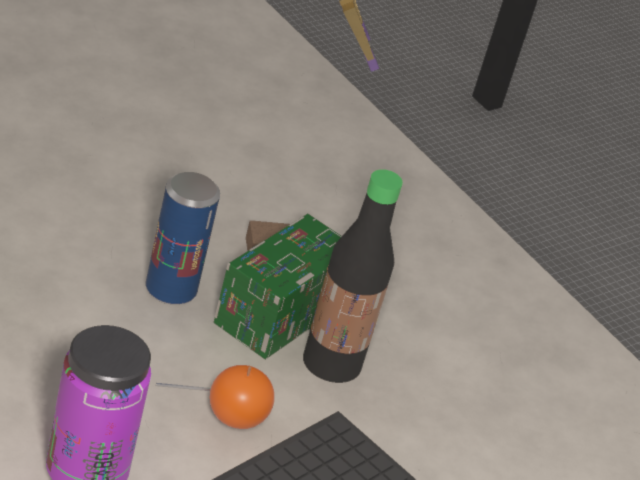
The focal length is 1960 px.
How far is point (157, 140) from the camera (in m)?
2.154
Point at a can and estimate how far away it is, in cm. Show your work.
Position in the image: (182, 238)
Edge pixels: (156, 232), (208, 244)
Size in pixels = √((208 − 156)² + (244 − 232)²) = 53 px
Real size ≈ 5.2 cm
Depth = focal length × real size ÷ size in pixels = 1960 × 5.2 ÷ 53 = 192.3 cm
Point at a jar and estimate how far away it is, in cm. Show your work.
Position in the image: (99, 405)
Edge pixels: (57, 397), (142, 413)
Size in pixels = √((142 − 57)² + (413 − 397)²) = 86 px
Real size ≈ 7.4 cm
Depth = focal length × real size ÷ size in pixels = 1960 × 7.4 ÷ 86 = 168.7 cm
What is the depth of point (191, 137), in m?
2.172
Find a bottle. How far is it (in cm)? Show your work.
Position in the image: (354, 286)
Edge pixels: (328, 267), (387, 284)
Size in pixels = √((387 − 328)² + (284 − 267)²) = 61 px
Real size ≈ 5.8 cm
Depth = focal length × real size ÷ size in pixels = 1960 × 5.8 ÷ 61 = 186.4 cm
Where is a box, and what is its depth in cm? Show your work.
Position in the image: (276, 286)
Edge pixels: (251, 348), (294, 222)
Size in pixels = √((294 − 251)² + (348 − 222)²) = 133 px
Real size ≈ 13.7 cm
Depth = focal length × real size ÷ size in pixels = 1960 × 13.7 ÷ 133 = 201.9 cm
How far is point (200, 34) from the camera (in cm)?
233.5
